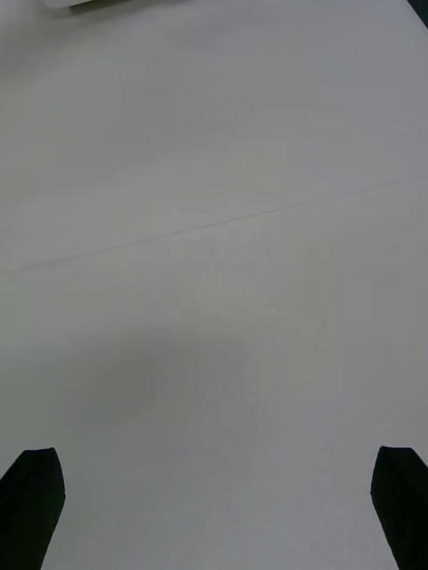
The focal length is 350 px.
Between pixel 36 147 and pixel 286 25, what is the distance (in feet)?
1.38

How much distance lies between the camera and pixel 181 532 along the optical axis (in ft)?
0.98

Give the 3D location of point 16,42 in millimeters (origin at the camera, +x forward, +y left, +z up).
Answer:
(572, 318, 403)

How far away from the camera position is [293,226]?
0.40m

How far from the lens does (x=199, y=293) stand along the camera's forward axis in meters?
0.38

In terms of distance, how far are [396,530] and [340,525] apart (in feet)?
0.83

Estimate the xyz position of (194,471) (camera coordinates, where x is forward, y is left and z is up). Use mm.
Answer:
(315, 13, -168)

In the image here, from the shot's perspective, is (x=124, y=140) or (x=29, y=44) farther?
(x=29, y=44)

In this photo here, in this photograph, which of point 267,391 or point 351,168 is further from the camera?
point 351,168

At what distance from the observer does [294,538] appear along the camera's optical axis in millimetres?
290

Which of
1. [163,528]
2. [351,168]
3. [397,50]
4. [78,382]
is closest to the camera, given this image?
[163,528]

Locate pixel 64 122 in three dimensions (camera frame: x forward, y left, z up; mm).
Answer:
(494, 206, 233)

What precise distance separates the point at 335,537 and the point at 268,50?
1.993 ft

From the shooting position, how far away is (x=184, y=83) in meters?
0.51

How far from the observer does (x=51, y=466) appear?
0.294 ft

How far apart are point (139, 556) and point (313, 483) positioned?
16.1 cm

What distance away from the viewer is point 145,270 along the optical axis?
1.296 feet

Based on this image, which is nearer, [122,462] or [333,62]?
[122,462]

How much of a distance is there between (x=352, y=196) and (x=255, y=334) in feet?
0.67

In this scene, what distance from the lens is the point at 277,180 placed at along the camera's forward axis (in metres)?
0.43

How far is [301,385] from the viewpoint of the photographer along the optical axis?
0.34 metres

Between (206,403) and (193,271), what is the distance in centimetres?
14.0

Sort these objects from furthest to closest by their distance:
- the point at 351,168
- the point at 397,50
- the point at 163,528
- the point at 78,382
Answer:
the point at 397,50, the point at 351,168, the point at 78,382, the point at 163,528
